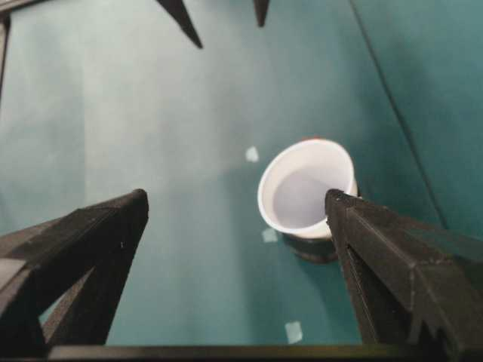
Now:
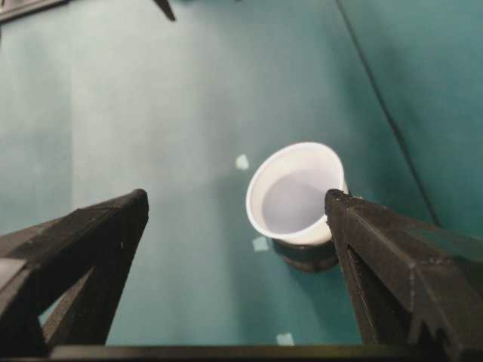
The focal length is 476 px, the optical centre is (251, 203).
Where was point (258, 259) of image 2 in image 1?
[267, 251]
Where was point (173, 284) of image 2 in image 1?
[185, 274]
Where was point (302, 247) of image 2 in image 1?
[311, 241]
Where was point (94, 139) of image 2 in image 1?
[106, 129]
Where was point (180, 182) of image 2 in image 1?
[191, 173]
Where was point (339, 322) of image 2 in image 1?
[345, 313]
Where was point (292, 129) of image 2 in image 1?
[302, 123]
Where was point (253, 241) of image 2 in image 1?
[263, 232]
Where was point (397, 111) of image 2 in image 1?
[405, 108]
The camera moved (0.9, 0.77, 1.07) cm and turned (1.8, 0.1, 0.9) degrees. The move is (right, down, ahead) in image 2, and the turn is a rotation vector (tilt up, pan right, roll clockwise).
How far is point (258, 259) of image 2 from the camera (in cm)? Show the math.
Match in image 1: (267, 251)
Lens distortion: small
Corrected for the turn = (267, 251) rotated by (-1.8, -0.1, -0.9) degrees = (267, 266)
Shift in x = 267 − 258 = 9 px, too small to triangulate
Depth ≈ 43.2 cm
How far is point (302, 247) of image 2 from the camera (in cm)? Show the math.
Match in image 1: (311, 241)
Lens distortion: small
Corrected for the turn = (311, 241) rotated by (-1.8, -0.1, -0.9) degrees = (311, 255)
Shift in x = 311 − 302 = 9 px, too small to triangulate
Depth ≈ 37.9 cm
